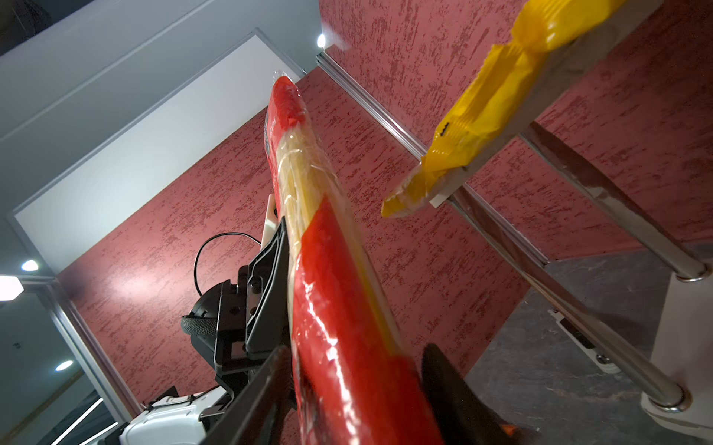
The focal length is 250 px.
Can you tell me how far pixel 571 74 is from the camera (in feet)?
0.426

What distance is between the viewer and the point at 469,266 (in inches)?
29.21

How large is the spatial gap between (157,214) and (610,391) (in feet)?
3.399

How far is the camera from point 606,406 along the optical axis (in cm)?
33.2

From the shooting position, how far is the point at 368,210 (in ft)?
2.530

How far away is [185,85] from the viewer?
87.3cm

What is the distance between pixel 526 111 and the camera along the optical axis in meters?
0.141

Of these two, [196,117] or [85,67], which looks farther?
[85,67]

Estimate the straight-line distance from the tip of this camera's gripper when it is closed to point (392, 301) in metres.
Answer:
0.647

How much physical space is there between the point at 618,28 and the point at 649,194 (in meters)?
0.504

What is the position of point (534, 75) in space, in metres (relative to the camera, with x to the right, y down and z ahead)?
(0.082, -0.059, 0.113)

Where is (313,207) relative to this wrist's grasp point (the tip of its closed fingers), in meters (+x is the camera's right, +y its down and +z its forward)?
(-0.015, -0.054, 0.011)

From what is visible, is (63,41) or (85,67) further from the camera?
(85,67)

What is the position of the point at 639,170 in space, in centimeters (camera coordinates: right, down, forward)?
(47.7, -7.1, 41.6)

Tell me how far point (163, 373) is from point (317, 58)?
3.258 feet

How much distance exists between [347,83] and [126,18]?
1.304 meters

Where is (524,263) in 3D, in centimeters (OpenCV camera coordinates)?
(17.8, 4.5, 25.9)

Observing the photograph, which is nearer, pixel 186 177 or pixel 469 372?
pixel 469 372

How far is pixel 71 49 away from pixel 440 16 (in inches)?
67.34

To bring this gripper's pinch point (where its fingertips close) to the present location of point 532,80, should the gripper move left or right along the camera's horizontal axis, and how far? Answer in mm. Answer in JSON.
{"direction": "right", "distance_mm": 84}

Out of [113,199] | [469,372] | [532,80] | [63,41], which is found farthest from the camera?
[63,41]

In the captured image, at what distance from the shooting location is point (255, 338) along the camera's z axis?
157mm

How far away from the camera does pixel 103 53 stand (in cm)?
128.8

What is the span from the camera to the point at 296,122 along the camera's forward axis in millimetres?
150

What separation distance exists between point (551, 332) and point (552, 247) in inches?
10.88

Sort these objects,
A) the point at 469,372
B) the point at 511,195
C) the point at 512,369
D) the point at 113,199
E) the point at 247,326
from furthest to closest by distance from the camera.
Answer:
the point at 113,199
the point at 511,195
the point at 469,372
the point at 512,369
the point at 247,326

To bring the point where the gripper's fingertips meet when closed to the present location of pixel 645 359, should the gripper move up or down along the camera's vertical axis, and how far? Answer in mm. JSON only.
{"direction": "down", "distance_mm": 76}
